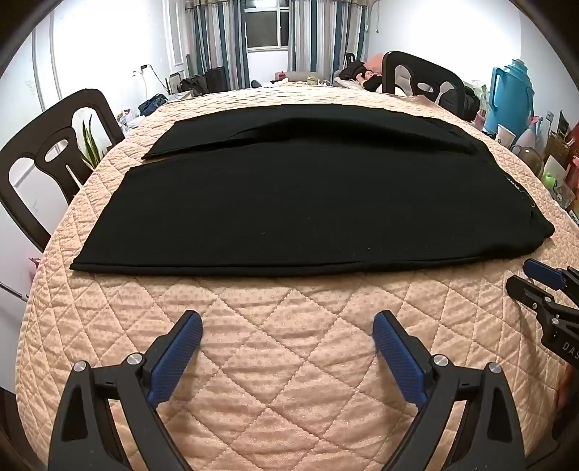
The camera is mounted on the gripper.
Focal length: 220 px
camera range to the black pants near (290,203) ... 15.9cm.
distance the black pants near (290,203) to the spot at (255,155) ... 8.1cm.
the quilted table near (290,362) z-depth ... 9.6cm.
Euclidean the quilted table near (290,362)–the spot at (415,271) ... 9.7cm.
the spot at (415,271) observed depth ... 12.7cm.
